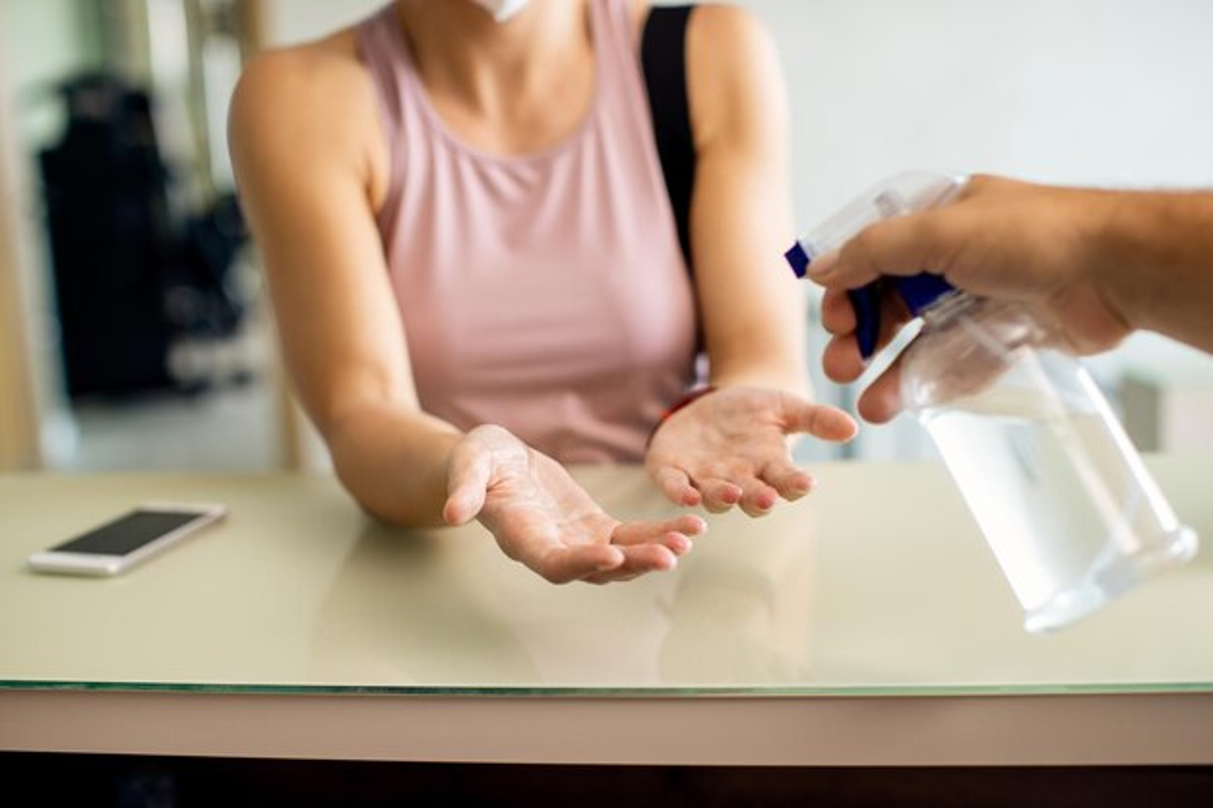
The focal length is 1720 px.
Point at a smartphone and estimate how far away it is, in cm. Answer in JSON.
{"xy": [126, 539], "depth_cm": 100.0}
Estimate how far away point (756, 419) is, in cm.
97.2
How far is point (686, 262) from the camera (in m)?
1.27
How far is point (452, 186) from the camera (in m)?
1.23
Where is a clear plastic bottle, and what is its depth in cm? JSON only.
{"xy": [1018, 433], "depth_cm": 84.4}
